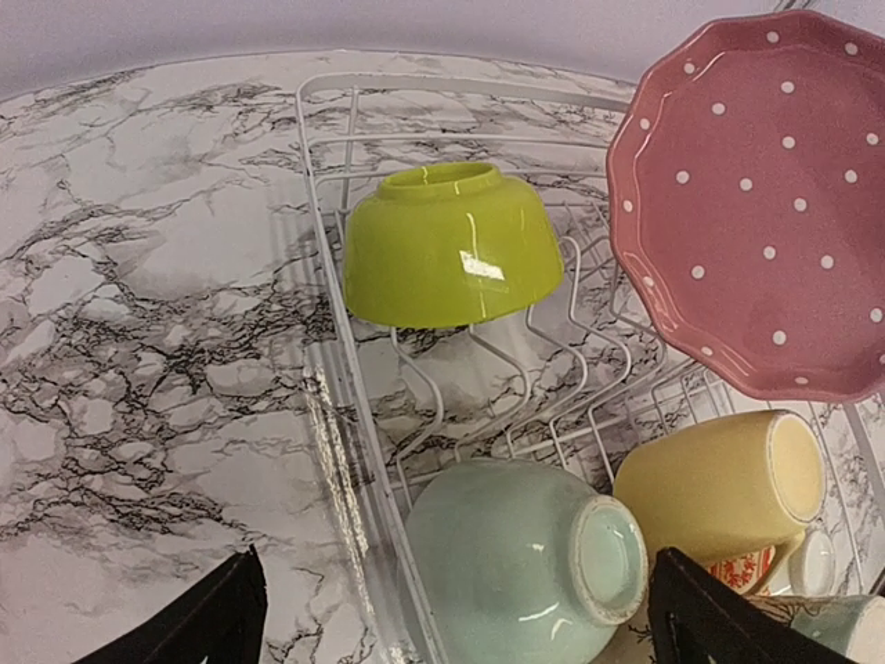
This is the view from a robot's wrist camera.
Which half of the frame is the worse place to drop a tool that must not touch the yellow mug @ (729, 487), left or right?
Right.
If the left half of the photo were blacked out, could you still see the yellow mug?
Yes.
